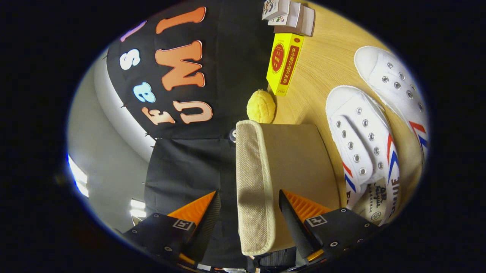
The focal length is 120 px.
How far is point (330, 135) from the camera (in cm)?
19.9
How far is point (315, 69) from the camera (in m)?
0.207
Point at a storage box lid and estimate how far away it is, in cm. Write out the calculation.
Location: (254, 185)
Endpoints: (236, 188), (272, 186)
Apparent span = √((272 − 236)² + (188 − 186)²) = 36 px
Actual span ≈ 4.2 cm
Distance = focal length × actual span / apparent span = 120 × 4.2 / 36 = 14.0 cm
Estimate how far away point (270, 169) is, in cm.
15.7
